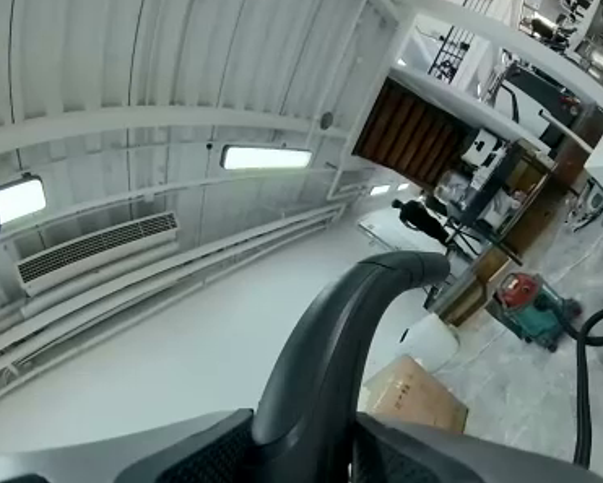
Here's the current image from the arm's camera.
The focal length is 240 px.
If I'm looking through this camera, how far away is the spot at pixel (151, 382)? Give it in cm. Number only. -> 158.6
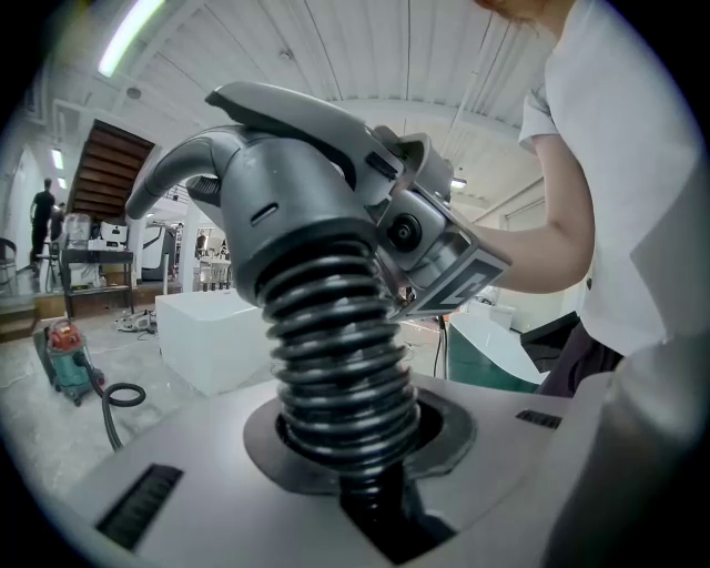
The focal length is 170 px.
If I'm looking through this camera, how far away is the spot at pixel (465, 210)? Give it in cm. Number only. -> 331.9
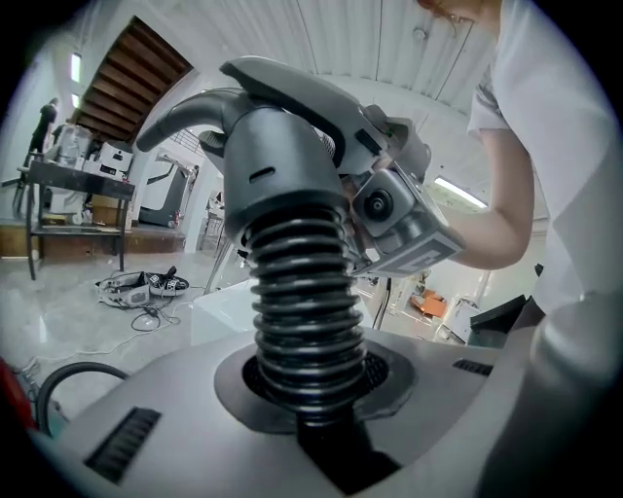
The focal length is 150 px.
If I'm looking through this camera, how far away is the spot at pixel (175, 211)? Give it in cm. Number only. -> 191.1
